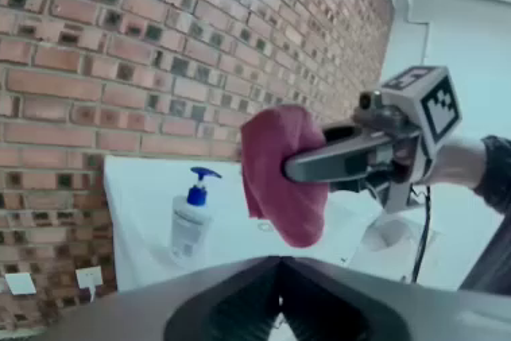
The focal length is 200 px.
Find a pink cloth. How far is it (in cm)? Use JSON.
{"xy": [278, 134], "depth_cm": 18.2}
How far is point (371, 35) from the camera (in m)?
1.401
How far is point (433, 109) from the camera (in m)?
0.154
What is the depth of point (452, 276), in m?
1.308
